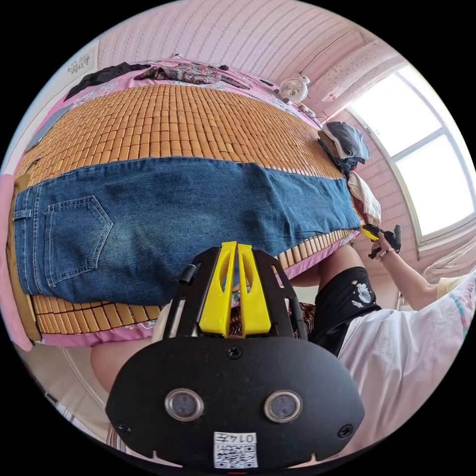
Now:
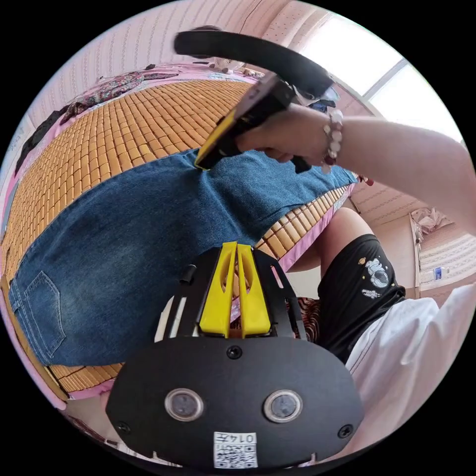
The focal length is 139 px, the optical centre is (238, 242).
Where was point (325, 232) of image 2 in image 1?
[329, 258]
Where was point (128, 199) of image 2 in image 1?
[220, 180]
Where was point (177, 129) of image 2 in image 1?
[253, 143]
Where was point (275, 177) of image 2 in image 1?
[310, 208]
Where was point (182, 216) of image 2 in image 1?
[258, 210]
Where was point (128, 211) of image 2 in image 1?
[220, 189]
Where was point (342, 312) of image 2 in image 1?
[334, 314]
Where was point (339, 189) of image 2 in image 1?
[347, 230]
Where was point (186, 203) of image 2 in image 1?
[261, 202]
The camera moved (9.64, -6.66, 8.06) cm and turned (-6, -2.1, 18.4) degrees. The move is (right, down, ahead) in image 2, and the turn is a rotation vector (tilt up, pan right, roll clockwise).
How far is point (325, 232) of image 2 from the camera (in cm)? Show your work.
Same point in image 1: (329, 258)
Lens distortion: too large to triangulate
Depth ≈ 34.3 cm
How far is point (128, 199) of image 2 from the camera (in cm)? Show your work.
Same point in image 1: (220, 180)
Lens distortion: too large to triangulate
Depth ≈ 16.1 cm
